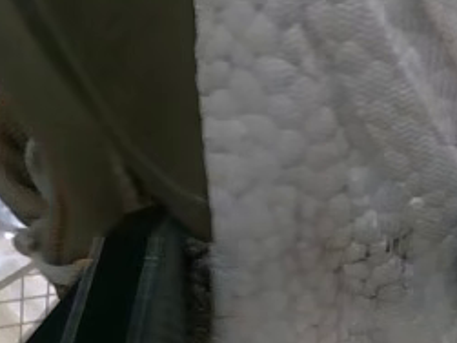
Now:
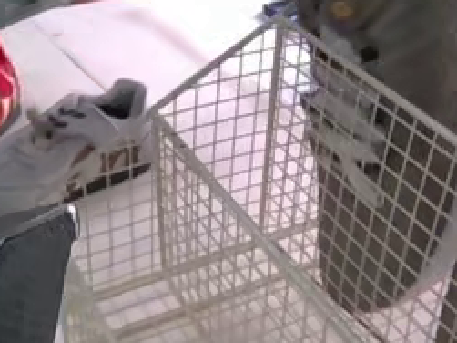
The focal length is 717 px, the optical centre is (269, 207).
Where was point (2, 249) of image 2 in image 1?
on the gripper
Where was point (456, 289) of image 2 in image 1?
out of view
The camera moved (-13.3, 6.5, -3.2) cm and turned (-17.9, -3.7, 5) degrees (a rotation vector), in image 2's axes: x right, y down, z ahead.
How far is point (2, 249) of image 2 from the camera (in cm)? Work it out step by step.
Same point in image 1: it moves with the camera, so can't triangulate
Depth ≈ 7.7 cm
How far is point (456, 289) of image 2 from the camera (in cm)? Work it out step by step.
Same point in image 1: out of view, so can't triangulate
Depth ≈ 31.8 cm
